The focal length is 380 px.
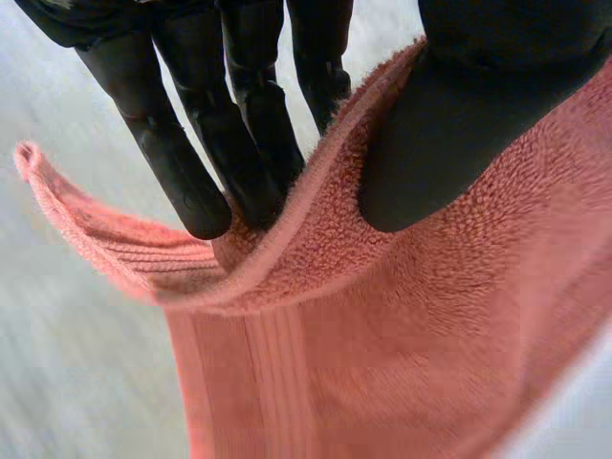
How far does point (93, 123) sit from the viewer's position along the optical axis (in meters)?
0.582

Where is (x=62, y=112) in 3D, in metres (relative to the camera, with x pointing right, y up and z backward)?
(-0.379, 0.187, -0.578)

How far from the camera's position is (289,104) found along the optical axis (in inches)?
25.47

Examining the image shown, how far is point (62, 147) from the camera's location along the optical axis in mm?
563

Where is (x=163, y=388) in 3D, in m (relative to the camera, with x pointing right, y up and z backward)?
(-0.192, -0.209, -0.498)

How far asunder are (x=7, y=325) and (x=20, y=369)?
2.38 inches

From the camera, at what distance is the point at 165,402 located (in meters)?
0.495

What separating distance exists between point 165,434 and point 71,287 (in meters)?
0.236

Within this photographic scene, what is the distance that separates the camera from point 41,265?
512mm

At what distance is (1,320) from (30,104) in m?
0.325

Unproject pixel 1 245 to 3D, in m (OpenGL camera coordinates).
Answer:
(-0.418, -0.017, -0.509)

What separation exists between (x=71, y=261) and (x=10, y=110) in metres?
0.259

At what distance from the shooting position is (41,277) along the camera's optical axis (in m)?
0.508

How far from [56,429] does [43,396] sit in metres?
0.045

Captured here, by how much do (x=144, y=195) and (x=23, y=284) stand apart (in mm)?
197

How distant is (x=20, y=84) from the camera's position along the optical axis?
0.577 meters

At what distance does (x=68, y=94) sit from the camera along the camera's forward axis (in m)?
0.587

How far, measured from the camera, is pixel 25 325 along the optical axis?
1.607 ft
